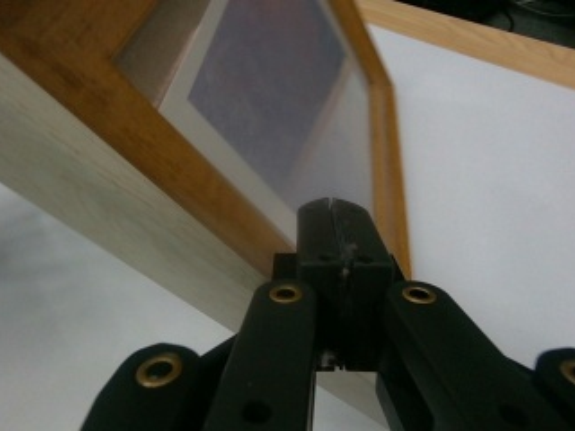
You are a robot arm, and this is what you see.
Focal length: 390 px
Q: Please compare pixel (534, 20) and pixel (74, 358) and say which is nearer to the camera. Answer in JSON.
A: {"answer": "pixel (74, 358)"}
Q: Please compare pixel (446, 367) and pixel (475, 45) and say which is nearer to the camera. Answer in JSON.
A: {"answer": "pixel (446, 367)"}
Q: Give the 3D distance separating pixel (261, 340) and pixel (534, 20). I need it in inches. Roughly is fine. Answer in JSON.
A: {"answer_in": 78}
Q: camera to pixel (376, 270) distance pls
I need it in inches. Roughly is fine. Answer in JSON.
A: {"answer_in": 3}
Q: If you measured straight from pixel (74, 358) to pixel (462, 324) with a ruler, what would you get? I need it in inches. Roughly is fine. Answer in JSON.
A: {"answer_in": 9}
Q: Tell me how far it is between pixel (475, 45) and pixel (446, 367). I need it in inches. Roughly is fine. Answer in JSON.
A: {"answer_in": 17}
